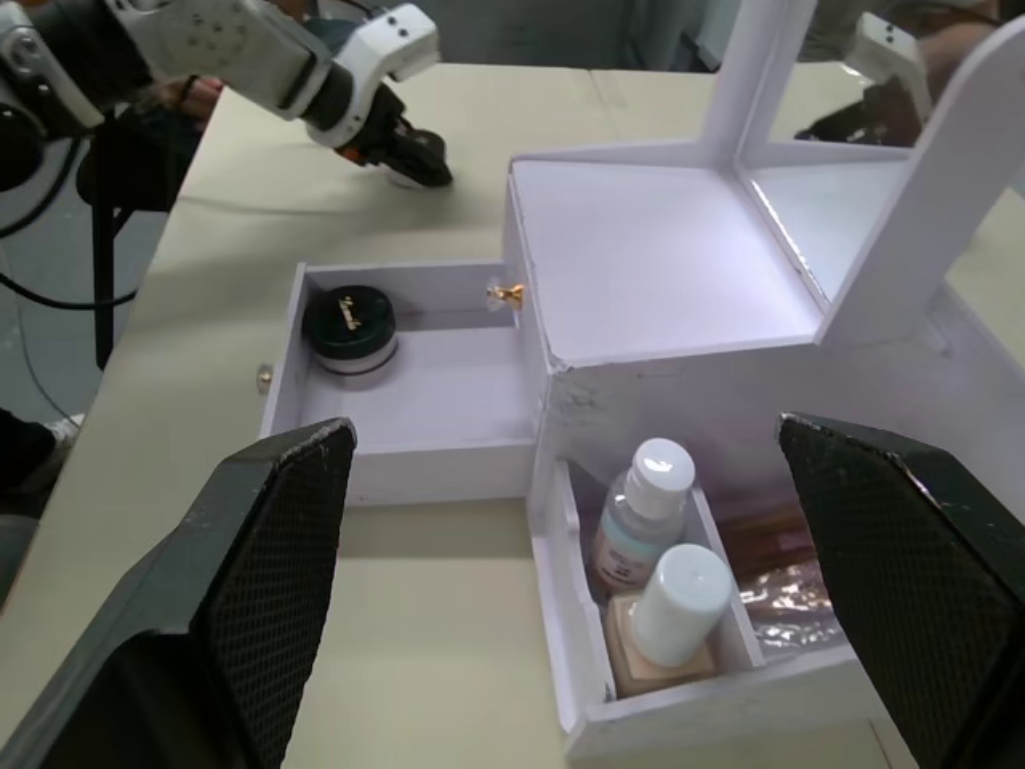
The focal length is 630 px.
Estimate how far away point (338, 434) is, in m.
0.10
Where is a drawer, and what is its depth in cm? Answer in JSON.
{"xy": [404, 415], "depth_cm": 36.7}
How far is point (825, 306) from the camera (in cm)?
26.7
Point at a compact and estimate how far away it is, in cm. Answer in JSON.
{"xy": [349, 319], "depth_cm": 37.0}
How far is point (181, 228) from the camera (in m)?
0.48
